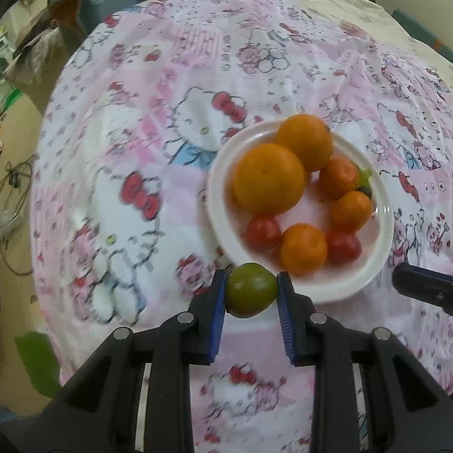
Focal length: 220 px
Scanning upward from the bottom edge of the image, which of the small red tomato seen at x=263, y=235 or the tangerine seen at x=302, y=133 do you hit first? The small red tomato
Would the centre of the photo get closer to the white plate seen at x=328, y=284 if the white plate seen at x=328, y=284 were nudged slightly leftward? Yes
